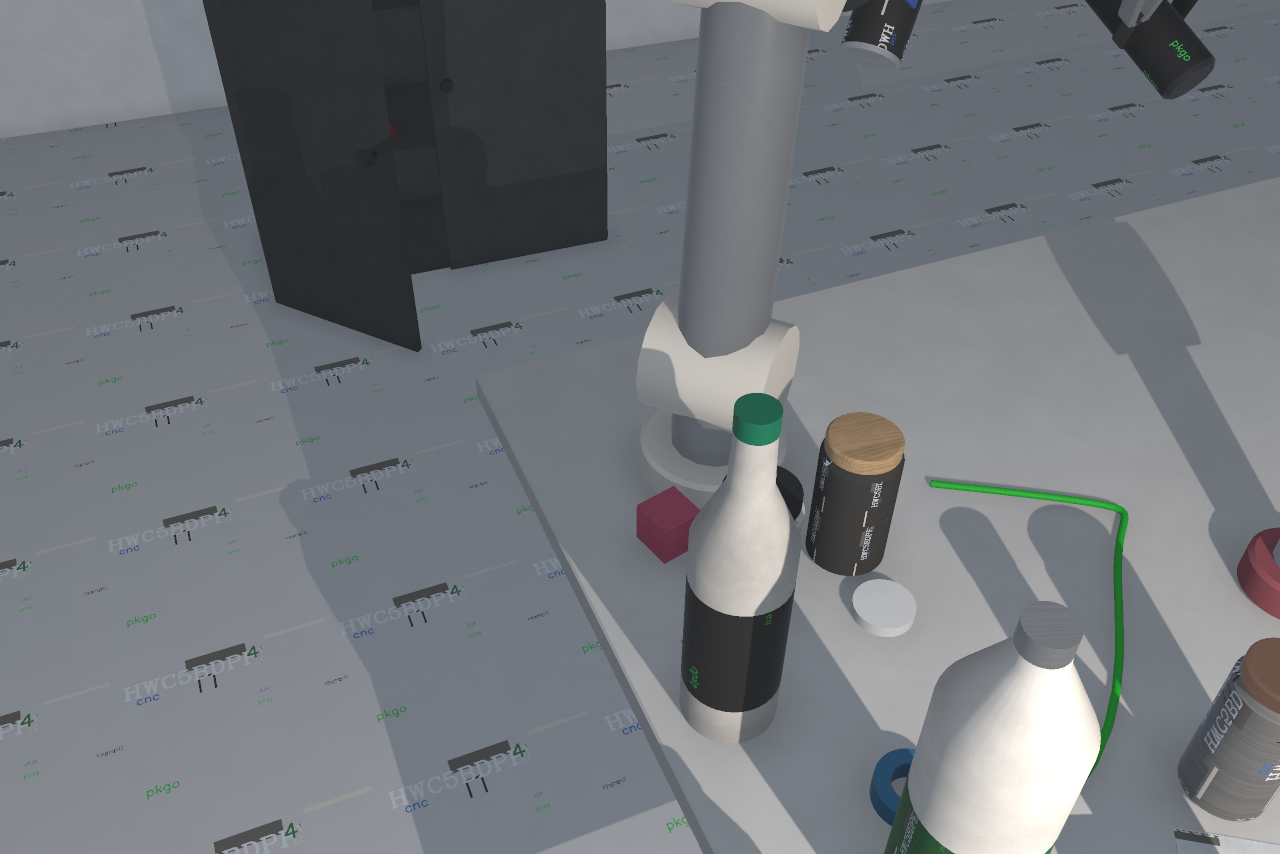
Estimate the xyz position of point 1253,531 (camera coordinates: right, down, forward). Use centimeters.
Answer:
(55.5, 9.5, 103.9)

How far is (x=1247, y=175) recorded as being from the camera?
2848 millimetres

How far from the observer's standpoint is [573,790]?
5.122 feet

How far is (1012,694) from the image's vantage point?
1.884 feet

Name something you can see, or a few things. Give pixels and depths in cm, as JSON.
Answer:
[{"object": "cube", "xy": [666, 523], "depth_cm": 98.2}]

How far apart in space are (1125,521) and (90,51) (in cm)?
276.7

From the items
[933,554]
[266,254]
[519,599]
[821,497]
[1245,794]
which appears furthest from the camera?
[266,254]

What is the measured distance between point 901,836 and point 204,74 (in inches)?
113.90

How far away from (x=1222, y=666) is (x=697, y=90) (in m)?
0.62

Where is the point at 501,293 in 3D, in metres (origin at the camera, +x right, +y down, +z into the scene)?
(-0.294, -0.283, 2.433)

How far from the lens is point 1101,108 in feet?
10.22

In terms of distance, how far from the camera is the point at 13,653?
1.72 metres

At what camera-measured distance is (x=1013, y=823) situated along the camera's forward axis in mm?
602

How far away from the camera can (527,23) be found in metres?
2.20

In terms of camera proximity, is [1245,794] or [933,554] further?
[933,554]

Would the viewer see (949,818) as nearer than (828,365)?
Yes

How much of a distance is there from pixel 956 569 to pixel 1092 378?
33.1 cm

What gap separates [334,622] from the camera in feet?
5.81
